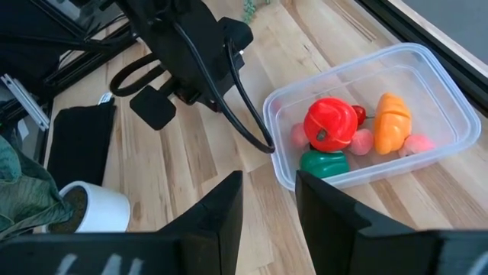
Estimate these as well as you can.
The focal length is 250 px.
Prompt: width of the red tomato located at [331, 118] (cm)?
Response: 5.3 centimeters

Prompt: What's the camera depth reading for the red tomato located at [331, 118] (cm)?
Response: 26.2 centimeters

Prompt: I'm wondering how far the white pot located at [107, 213] is from the red tomato located at [331, 118]. [cm]
Response: 34.4 centimeters

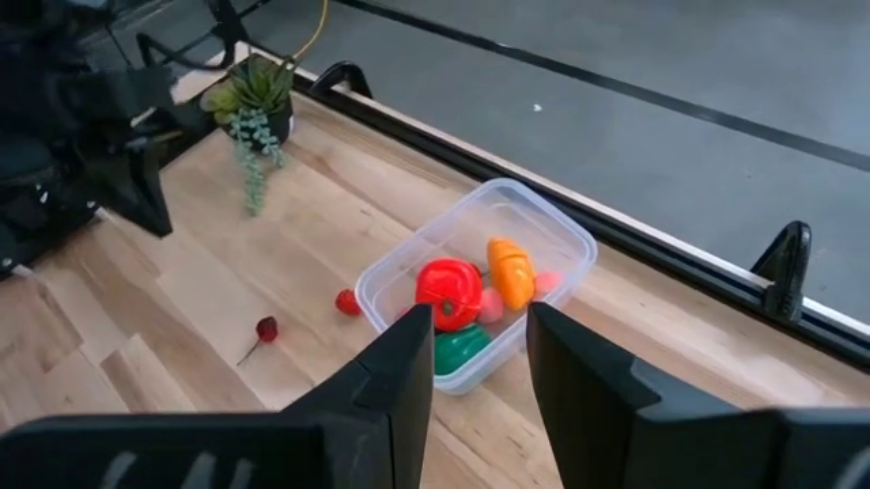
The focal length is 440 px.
Prompt: What's the camera depth reading for the red tomato located at [449, 279] (cm)?
Response: 36.1 centimeters

